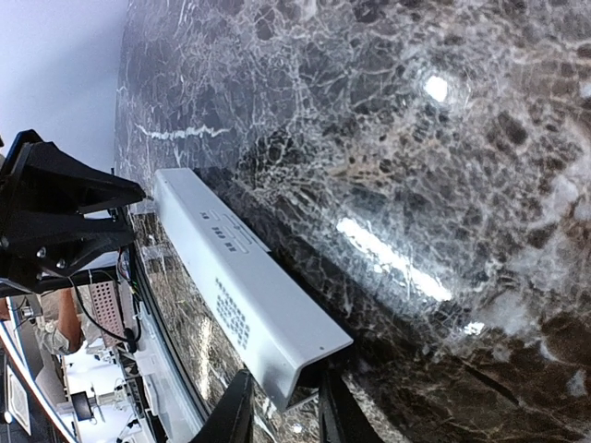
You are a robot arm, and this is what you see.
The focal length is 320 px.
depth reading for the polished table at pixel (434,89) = 0.065 metres
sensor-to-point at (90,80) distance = 0.513 metres
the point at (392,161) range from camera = 0.078 metres
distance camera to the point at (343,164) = 0.093 metres
